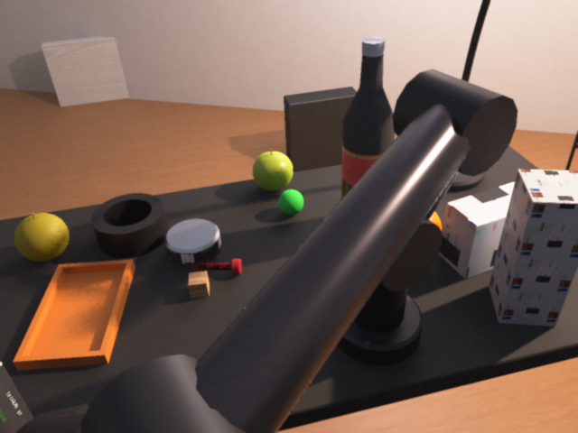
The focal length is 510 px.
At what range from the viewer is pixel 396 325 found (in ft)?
2.020

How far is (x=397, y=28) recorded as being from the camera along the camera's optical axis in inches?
106.77

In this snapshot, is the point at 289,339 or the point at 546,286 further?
the point at 546,286

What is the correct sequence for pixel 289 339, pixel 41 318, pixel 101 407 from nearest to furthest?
pixel 101 407 < pixel 289 339 < pixel 41 318

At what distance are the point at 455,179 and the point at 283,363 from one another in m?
0.694

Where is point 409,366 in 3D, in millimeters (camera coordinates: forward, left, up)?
(615, -144, -180)

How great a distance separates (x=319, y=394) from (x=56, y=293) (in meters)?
0.410

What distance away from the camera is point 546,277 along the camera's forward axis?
0.610 m

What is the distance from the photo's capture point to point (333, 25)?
2796mm

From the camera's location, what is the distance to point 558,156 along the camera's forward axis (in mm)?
2585

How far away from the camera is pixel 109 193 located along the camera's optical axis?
2484 mm

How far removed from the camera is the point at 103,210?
2.719 ft

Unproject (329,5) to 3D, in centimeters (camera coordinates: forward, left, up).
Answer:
(274.3, -21.5, 112.6)

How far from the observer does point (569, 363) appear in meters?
1.575

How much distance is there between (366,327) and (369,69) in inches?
13.20

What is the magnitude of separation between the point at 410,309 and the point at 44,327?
482mm
